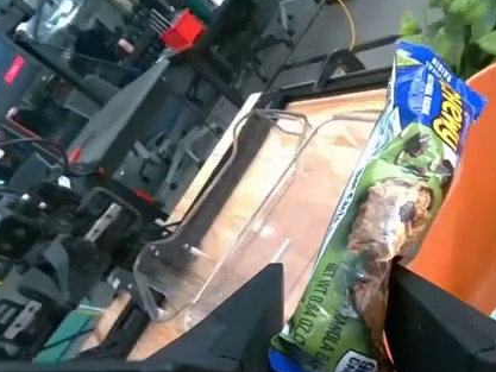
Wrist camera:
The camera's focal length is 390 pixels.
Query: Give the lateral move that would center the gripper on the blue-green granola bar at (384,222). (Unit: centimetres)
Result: 1.1 cm to the right
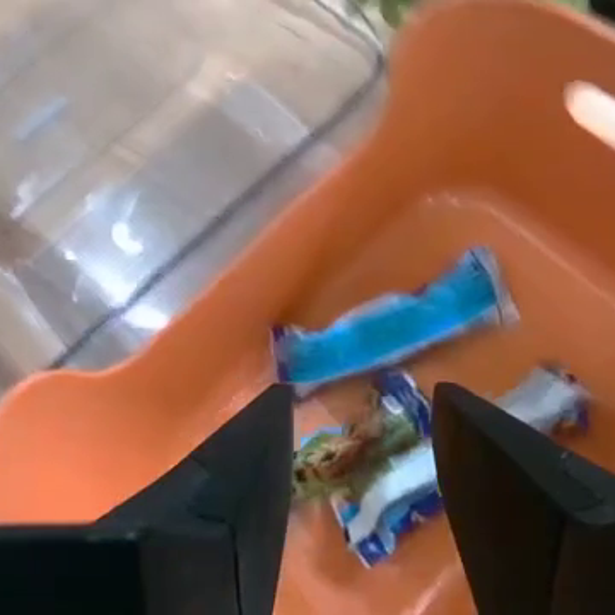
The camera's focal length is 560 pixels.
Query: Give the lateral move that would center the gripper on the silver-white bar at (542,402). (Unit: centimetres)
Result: 10.3 cm to the right
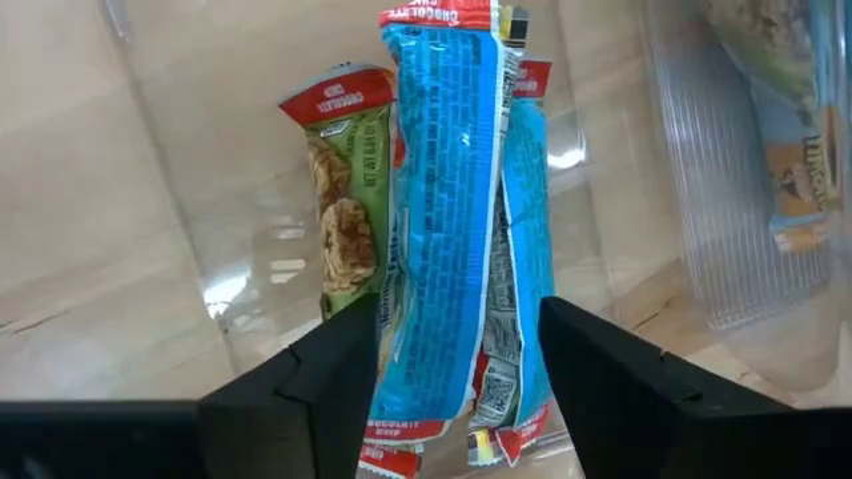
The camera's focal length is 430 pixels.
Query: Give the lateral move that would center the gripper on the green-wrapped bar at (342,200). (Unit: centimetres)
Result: 3.7 cm to the left
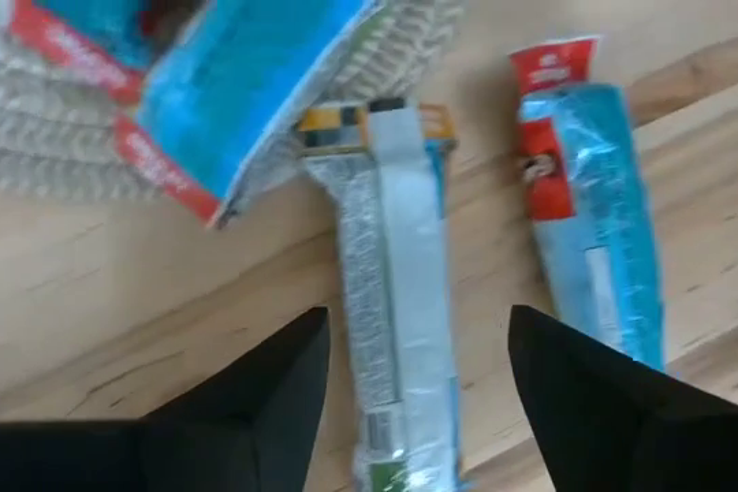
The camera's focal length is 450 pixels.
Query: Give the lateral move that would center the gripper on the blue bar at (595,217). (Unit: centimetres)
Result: 5.0 cm to the right
